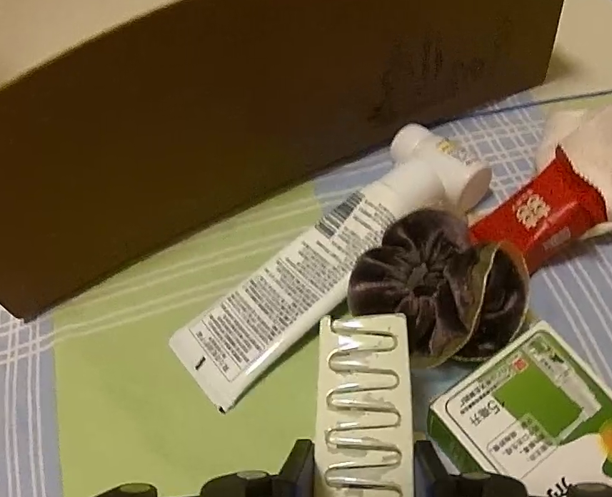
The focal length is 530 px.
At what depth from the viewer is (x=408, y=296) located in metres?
0.194

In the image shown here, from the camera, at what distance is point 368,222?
0.231 m

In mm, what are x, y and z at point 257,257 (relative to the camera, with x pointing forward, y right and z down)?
(256, -23, 4)

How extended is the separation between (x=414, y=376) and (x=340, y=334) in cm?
6.9

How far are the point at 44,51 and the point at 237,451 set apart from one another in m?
0.360

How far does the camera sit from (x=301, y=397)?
210mm

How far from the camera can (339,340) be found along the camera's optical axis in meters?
0.153

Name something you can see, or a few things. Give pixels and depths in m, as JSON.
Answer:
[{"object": "white tube", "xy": [280, 291], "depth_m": 0.233}, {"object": "red packet", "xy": [531, 212], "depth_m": 0.216}, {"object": "checked tablecloth", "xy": [23, 384], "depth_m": 0.232}, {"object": "dark scrunchie", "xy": [430, 291], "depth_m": 0.190}]

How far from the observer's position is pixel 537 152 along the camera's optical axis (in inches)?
10.18

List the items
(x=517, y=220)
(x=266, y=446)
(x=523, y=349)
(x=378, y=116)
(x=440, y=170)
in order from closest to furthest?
(x=523, y=349)
(x=266, y=446)
(x=517, y=220)
(x=440, y=170)
(x=378, y=116)

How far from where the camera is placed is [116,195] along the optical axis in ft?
0.751

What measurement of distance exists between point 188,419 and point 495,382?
12.4 cm

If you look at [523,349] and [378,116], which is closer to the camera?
[523,349]

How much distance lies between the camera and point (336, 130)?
0.866 ft

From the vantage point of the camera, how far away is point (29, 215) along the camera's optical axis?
0.692 ft

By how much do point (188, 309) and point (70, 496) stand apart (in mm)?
102

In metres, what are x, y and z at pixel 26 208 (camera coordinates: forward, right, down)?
(0.207, -0.121, -0.021)

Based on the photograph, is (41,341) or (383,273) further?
(41,341)
